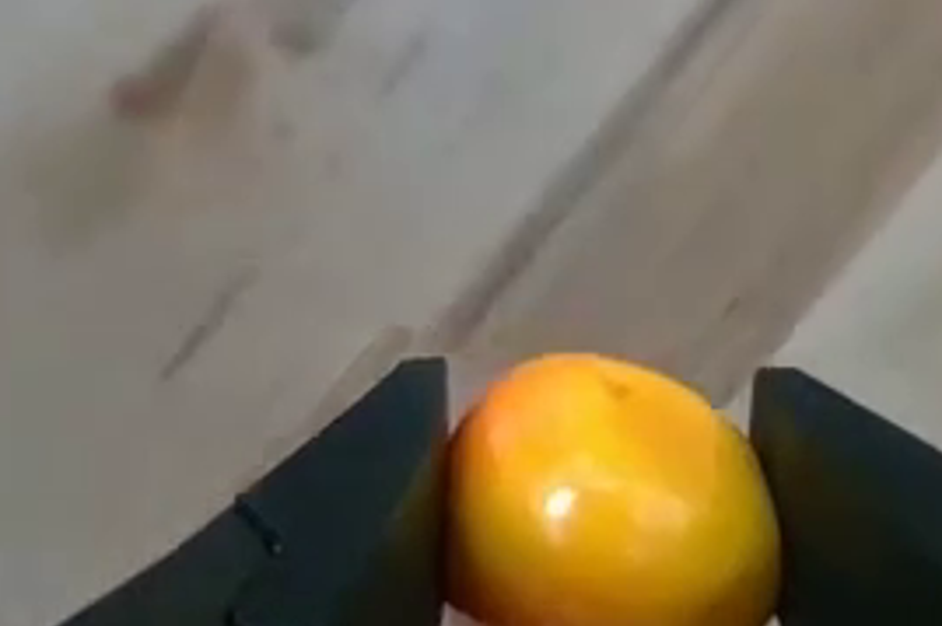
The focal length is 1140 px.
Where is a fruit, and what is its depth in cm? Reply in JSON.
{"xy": [611, 533], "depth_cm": 8.6}
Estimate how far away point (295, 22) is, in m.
0.143
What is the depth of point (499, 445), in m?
0.091
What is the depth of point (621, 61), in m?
0.155
